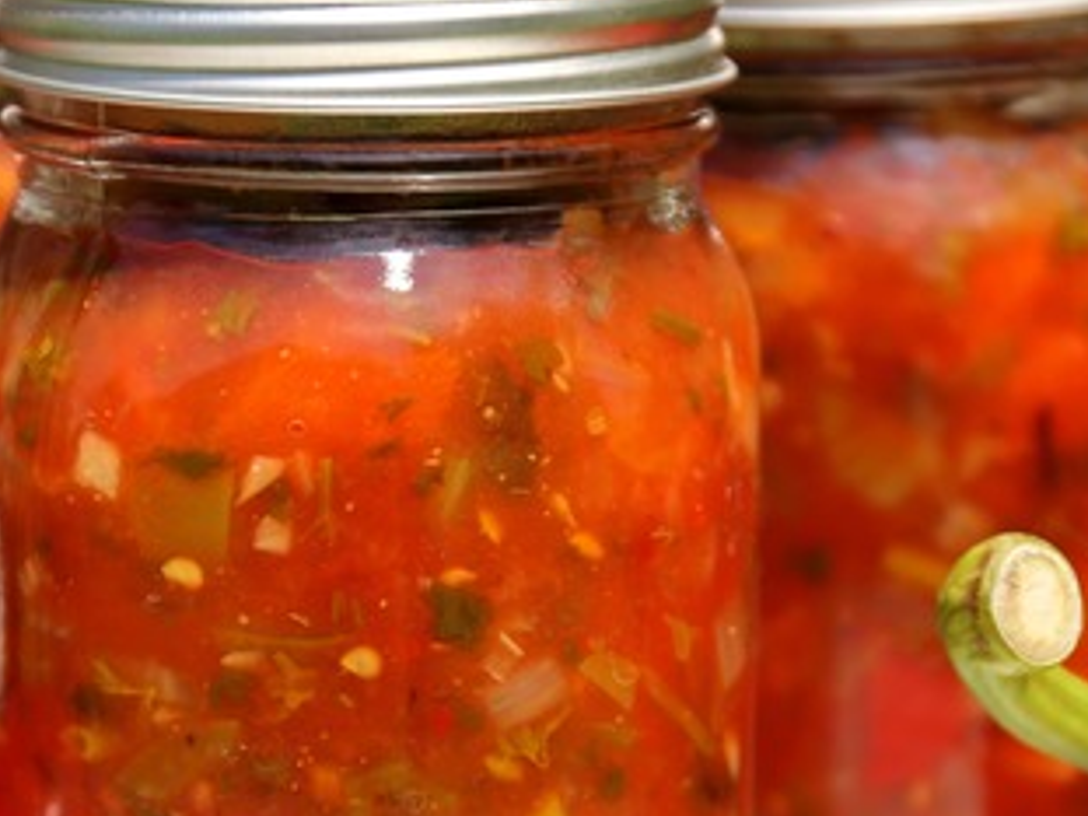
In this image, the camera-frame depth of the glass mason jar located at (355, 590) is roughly 55 centimetres.
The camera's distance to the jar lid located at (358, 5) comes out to 54 centimetres.
